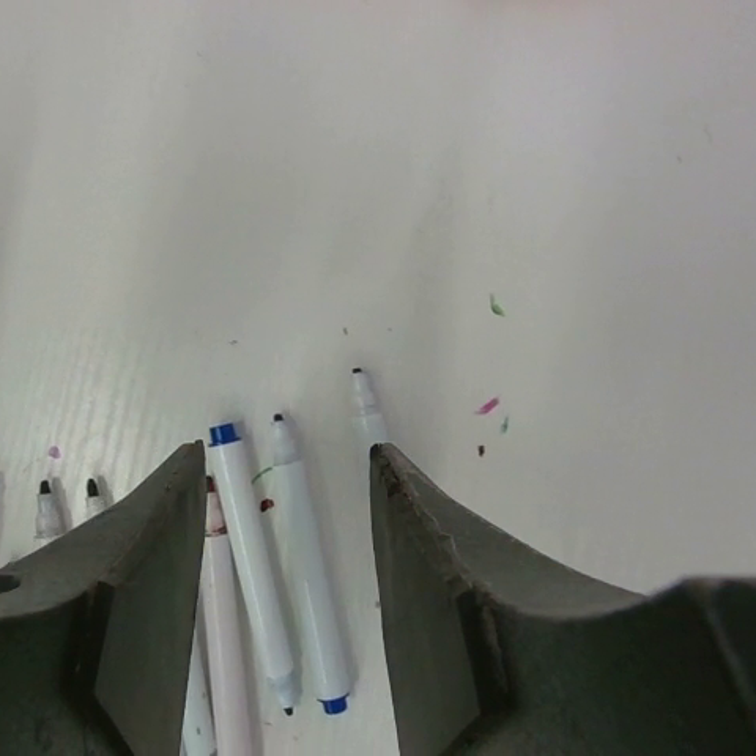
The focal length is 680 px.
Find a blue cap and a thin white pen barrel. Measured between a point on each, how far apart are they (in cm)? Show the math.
Blue cap: pixel (221, 433), depth: about 19.4 cm
Thin white pen barrel: pixel (323, 646), depth: about 19.0 cm
Difference across the image: about 6.6 cm
Depth difference = 19.4 - 19.0 = 0.4 cm
Straight-line distance = sqrt(difference across the image^2 + depth difference^2) = sqrt(6.6^2 + 0.4^2) = 6.6 cm
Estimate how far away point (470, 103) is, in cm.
20.1
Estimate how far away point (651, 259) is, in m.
0.196
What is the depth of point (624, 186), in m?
0.197
